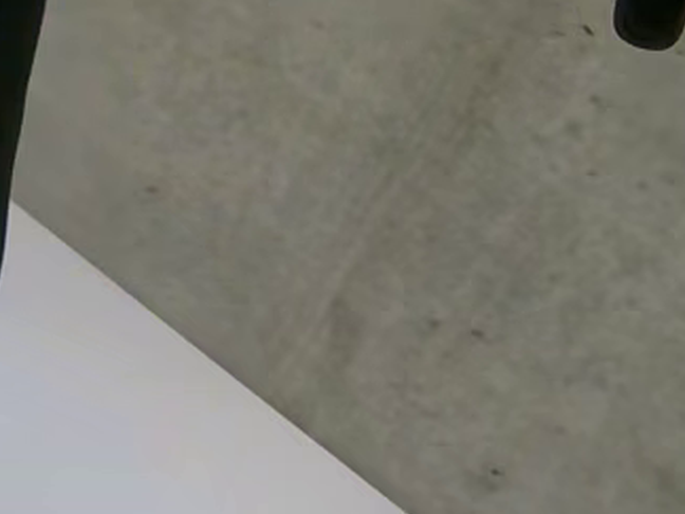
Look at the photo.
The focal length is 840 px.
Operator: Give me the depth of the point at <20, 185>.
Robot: 89.1 cm.
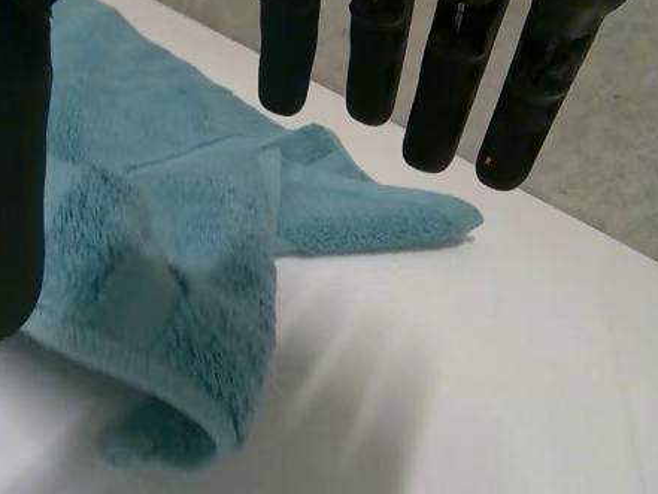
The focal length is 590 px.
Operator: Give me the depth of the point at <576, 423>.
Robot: 29.5 cm.
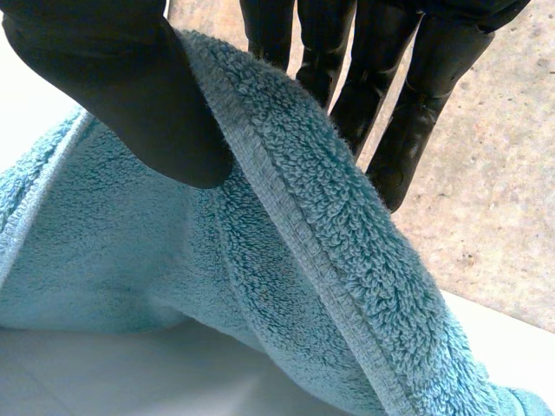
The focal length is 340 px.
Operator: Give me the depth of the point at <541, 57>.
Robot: 51.3 cm.
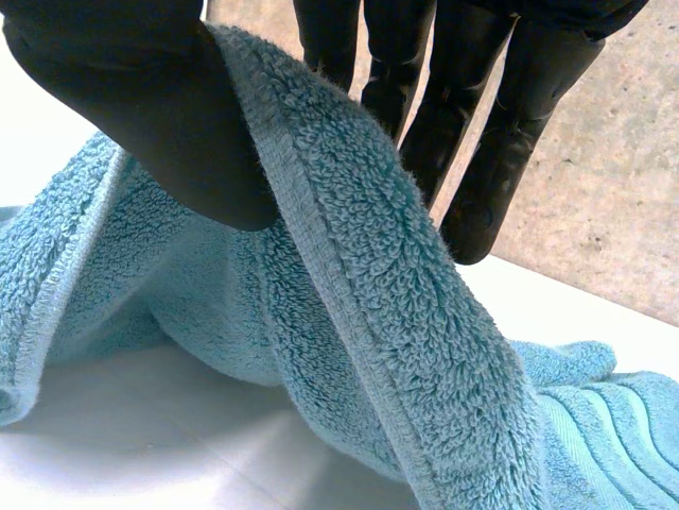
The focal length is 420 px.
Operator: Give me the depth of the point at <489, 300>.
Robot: 49.0 cm.
